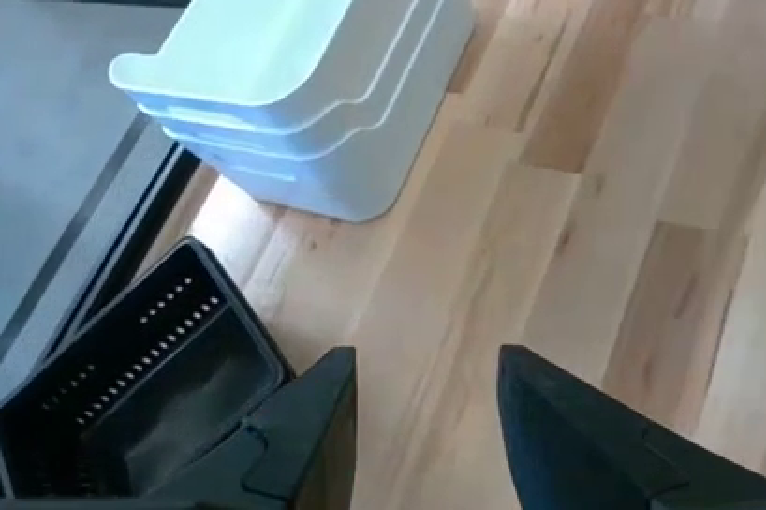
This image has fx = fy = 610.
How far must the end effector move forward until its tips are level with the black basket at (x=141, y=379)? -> 240 mm.
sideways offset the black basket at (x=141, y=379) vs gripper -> Left: 162 mm.
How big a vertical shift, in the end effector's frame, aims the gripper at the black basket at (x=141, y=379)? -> Down: 140 mm.
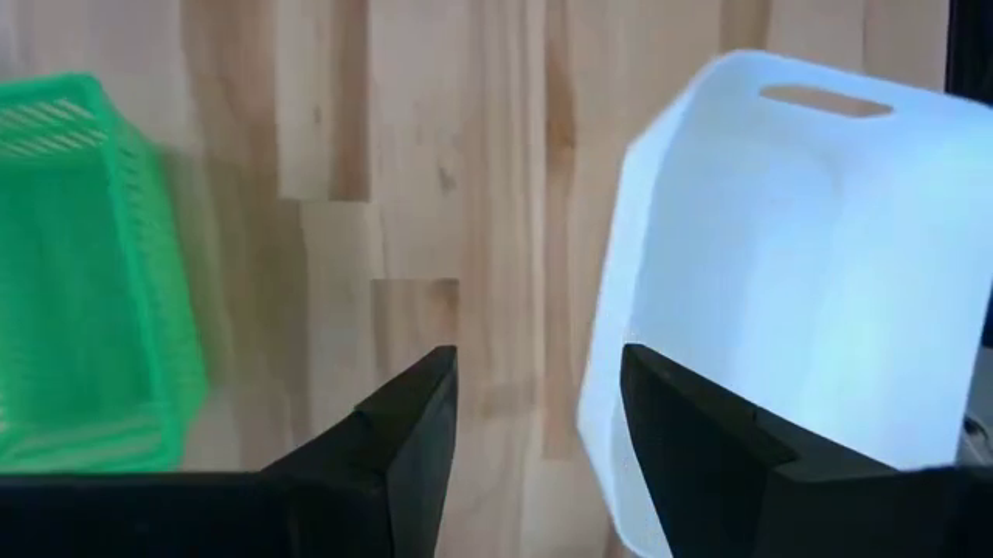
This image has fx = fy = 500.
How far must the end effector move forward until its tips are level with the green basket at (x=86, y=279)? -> 132 mm.
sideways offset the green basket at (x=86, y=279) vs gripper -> Left: 214 mm.
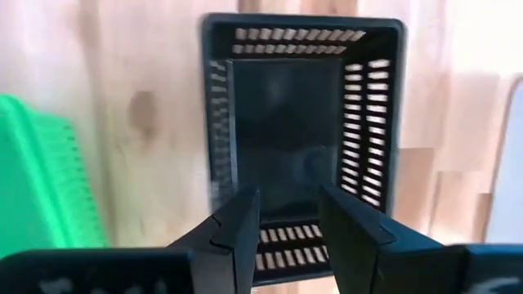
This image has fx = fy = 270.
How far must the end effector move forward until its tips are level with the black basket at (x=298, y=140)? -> 98 mm.
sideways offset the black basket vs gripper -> Right: 14 mm.
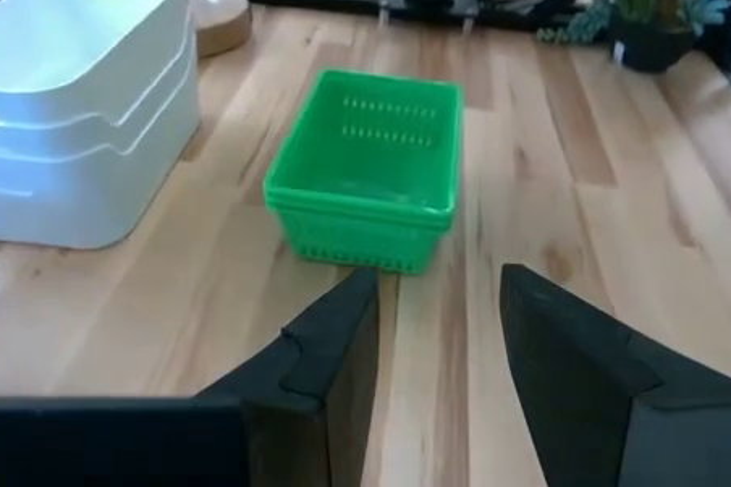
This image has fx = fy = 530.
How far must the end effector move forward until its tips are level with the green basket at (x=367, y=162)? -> 335 mm.
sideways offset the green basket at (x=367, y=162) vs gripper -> Left: 37 mm.
